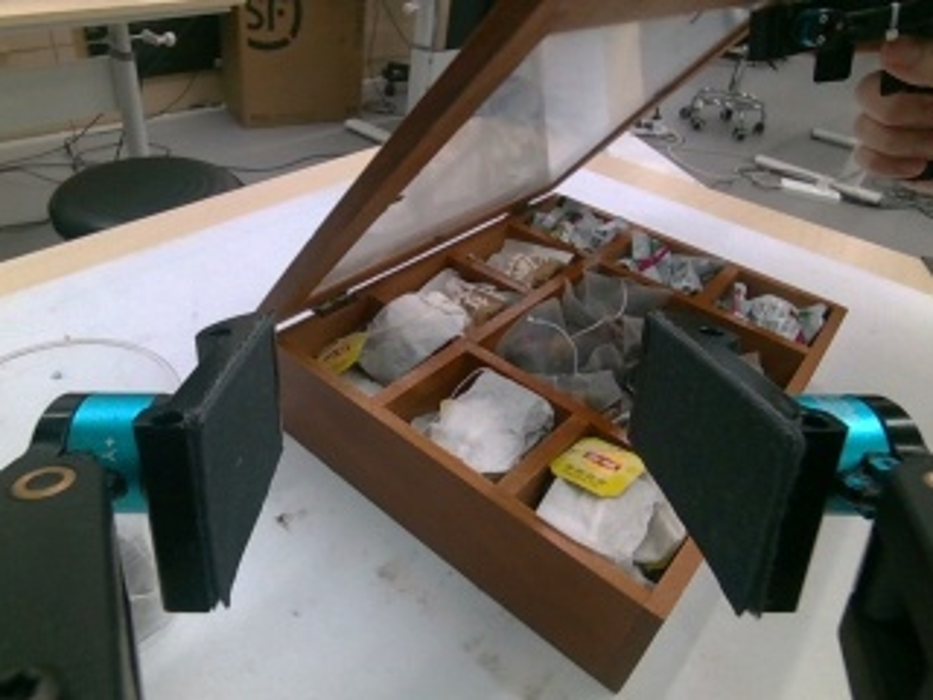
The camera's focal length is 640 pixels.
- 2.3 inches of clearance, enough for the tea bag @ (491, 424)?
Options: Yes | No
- Yes
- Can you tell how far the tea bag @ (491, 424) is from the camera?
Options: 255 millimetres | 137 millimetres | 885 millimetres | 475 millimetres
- 255 millimetres
